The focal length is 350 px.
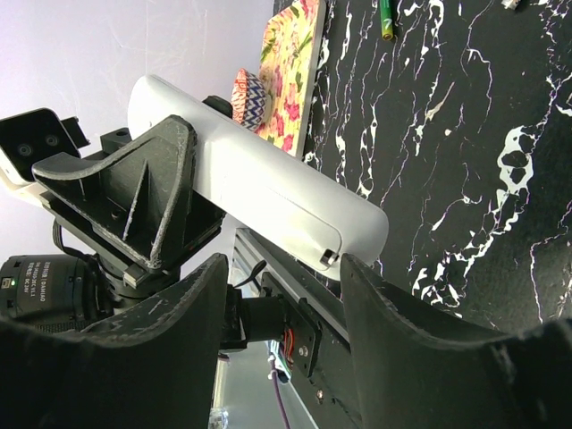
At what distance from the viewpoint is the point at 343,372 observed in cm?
38.6

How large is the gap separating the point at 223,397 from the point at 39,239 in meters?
0.522

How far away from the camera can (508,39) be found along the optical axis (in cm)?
23.4

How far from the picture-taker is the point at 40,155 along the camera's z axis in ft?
0.762

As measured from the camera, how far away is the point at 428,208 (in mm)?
291

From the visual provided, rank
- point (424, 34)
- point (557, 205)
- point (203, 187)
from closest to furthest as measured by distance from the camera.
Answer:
point (203, 187), point (557, 205), point (424, 34)

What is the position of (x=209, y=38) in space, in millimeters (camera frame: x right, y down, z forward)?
(-150, -337, 653)

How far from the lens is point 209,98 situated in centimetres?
16.6

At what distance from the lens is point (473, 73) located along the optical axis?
258 mm

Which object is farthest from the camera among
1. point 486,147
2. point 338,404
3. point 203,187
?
point 338,404

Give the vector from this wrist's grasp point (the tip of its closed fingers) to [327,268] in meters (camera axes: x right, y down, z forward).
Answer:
(0.019, 0.003, 0.007)

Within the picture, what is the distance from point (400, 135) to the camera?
326mm

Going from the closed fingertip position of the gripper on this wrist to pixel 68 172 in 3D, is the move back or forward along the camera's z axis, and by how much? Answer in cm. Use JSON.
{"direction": "forward", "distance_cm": 4.2}

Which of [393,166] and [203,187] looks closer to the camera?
[203,187]

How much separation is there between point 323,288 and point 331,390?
117mm

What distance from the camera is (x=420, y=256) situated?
297 millimetres

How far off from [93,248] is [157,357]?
0.547 ft

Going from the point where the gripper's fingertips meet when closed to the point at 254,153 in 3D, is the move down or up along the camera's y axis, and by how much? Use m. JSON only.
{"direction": "up", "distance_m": 0.048}

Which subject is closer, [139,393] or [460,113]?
[139,393]

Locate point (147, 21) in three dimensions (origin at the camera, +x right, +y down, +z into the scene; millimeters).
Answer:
(-250, -348, 610)

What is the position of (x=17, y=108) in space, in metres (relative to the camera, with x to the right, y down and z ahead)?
(-0.456, -0.184, 0.579)

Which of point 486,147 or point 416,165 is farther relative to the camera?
point 416,165

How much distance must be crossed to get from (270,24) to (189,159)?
22.28 inches

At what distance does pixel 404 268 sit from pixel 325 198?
195 mm

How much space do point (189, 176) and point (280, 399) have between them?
45.3 centimetres

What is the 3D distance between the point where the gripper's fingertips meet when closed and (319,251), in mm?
16

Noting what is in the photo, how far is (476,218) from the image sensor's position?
0.820 ft
